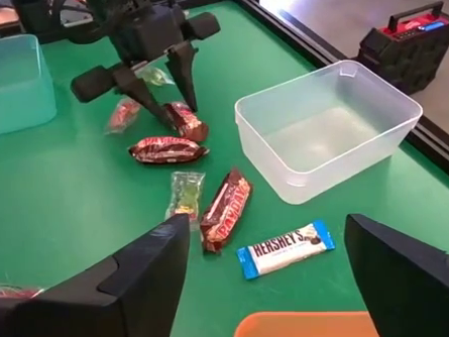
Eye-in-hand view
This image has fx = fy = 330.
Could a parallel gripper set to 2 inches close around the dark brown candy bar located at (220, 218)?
Yep.

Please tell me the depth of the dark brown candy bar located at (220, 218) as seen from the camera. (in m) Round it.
0.32 metres.

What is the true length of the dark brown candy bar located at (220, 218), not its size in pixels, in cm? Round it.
9 centimetres.

